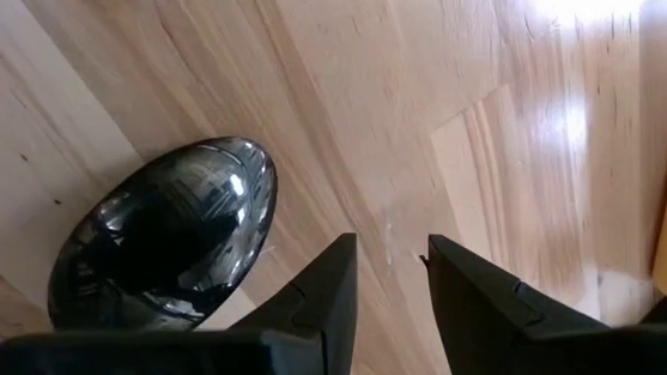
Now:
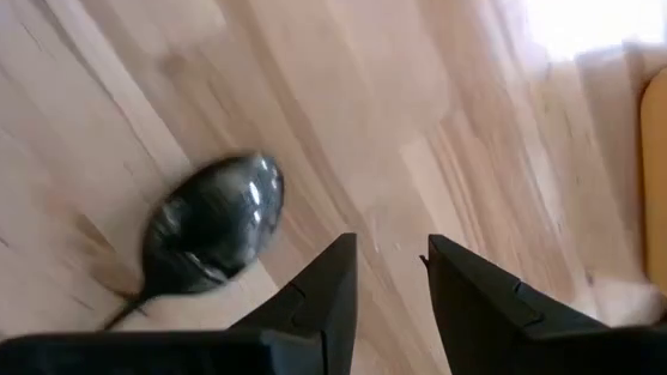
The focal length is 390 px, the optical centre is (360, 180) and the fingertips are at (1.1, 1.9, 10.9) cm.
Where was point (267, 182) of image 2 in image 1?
[254, 171]
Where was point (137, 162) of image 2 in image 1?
[43, 148]
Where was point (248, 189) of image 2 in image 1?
[226, 180]
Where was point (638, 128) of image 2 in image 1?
out of view
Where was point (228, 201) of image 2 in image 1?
[195, 195]
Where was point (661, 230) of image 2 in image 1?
out of view
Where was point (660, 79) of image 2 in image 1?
out of view
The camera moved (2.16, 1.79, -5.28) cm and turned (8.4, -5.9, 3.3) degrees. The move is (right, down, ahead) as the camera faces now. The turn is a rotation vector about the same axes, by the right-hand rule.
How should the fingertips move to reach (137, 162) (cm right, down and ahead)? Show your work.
Match in image 1: (43, 148)
Lens distortion: small
Without the rotation = (43, 148) rotated by (-8.4, 5.9, -3.3) degrees = (105, 221)
Parallax in y = 221 − 162 = 59 px
Pixels from centre = 221 − 180 = 41 px
Depth = (focal length × move down − pixels from centre × move ahead) / parallax = (390 × 1.79 − 41 × (-5.28)) / 59 = (698.1 − (-216.48)) / 59 = 914.58 / 59 = 15.5 cm
Right of the camera = (x − centre x) × depth / focal length = (137 − 360) × 15.5 / 390 = -8.9 cm
Down from the camera = (y − centre y) × depth / focal length = (162 − 180) × 15.5 / 390 = -0.7 cm
Offset = (right, down, depth) − fingertips = (-8.9, -0.7, 15.5) − (1.1, 1.9, 10.9) = (-10.0, -2.6, 4.6) cm
Between the fingers? no
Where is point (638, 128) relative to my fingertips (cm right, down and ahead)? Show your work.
Match in image 1: out of view, so can't triangulate
Depth by eye ≈ 27.2 cm
Right of the camera ≈ 19.7 cm
Down from the camera ≈ -3.6 cm
Offset = (right, down, depth) − fingertips = (19.7, -3.6, 27.2) − (1.1, 1.9, 10.9) = (18.6, -5.5, 16.3) cm
Between the fingers? no
